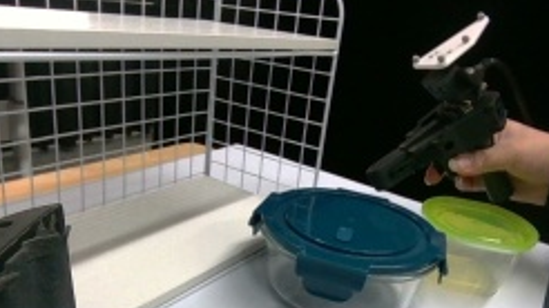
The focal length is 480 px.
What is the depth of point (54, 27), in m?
0.236
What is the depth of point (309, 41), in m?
0.424
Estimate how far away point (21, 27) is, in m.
0.217
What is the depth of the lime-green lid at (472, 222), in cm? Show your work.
Physical size ≈ 9.8 cm
Edge pixels: (423, 211), (536, 236)
Apparent size = √((536 - 423)² + (236 - 211)²) = 116 px
Distance from the camera = focal length × physical size / apparent size = 480 × 9.8 / 116 = 40.6 cm
